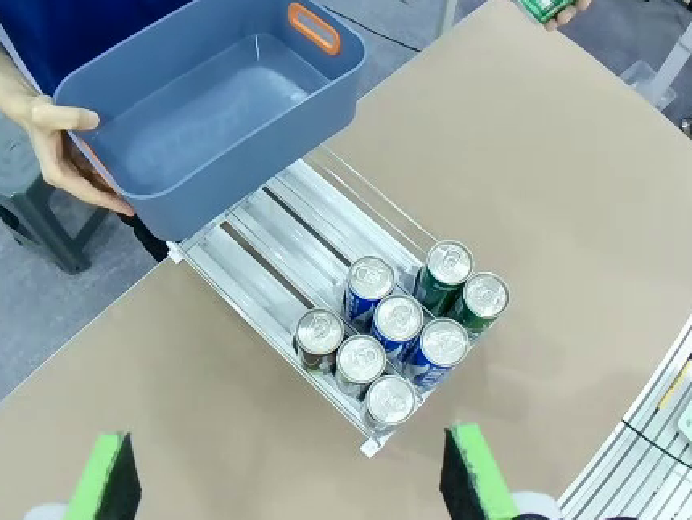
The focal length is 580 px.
Camera-to-blue-grey plastic bin at [213, 108] range?
Answer: 24.6 in
How far does the point at [580, 21] lie from the point of view of this shot?
Answer: 86.2 in
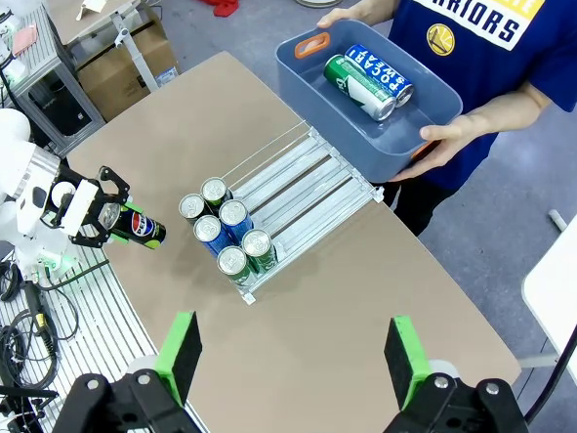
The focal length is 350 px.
Camera-to-lone green can at [354, 84] range?
Answer: 22.5 in
How far does the Pocari Sweat can at [383, 66] lie from the point of view of this shot?
Answer: 22.2 in
